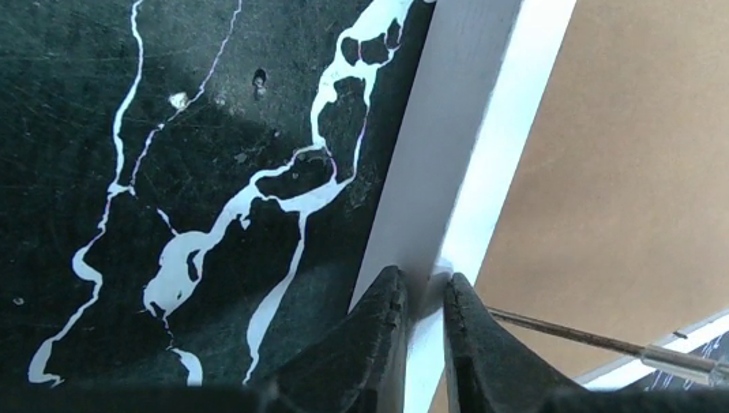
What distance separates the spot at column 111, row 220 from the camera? 11.7 cm
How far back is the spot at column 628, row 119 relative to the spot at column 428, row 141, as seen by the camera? 5.0 cm
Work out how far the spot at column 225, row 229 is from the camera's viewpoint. 13.2 cm
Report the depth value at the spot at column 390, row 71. 13.9 cm
